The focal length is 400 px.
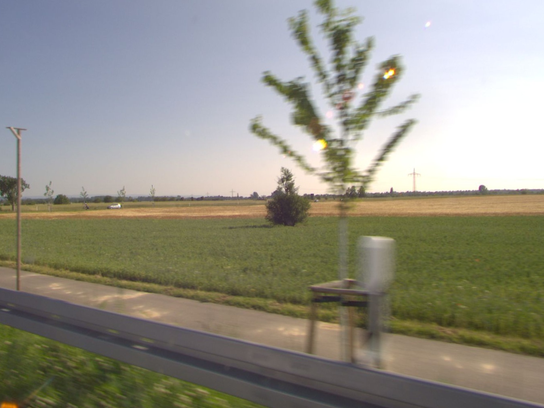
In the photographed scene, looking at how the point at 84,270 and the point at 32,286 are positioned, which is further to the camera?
the point at 84,270

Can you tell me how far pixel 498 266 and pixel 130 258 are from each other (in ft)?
59.1

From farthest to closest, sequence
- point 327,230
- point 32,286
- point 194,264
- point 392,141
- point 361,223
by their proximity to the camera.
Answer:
point 361,223
point 327,230
point 194,264
point 32,286
point 392,141

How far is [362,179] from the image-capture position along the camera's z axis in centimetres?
471

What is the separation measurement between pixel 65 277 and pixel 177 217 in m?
42.2

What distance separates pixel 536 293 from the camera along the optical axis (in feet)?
45.2

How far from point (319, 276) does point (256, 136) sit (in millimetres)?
12059

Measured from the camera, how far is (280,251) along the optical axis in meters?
23.5

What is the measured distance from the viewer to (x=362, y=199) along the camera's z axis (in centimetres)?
462

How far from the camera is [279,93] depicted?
4682mm

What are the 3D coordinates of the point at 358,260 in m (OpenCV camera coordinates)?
(4.10, 2.63, 19.81)

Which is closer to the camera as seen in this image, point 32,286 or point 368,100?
point 368,100

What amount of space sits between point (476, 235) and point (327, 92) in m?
30.1

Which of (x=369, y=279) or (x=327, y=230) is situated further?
(x=327, y=230)

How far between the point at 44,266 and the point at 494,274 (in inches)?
814

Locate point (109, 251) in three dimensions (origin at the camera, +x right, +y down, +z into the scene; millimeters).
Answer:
(-10153, 2841, 23980)

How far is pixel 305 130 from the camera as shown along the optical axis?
14.7 feet

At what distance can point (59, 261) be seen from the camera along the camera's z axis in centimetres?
2053

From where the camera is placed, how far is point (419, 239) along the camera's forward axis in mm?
27904

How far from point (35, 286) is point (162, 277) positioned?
522cm

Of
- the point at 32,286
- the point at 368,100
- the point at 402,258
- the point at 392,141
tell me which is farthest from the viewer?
the point at 402,258

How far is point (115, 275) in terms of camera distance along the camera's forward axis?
17891 millimetres

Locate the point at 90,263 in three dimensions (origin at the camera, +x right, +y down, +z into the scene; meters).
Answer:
(-9.08, 2.88, 19.16)
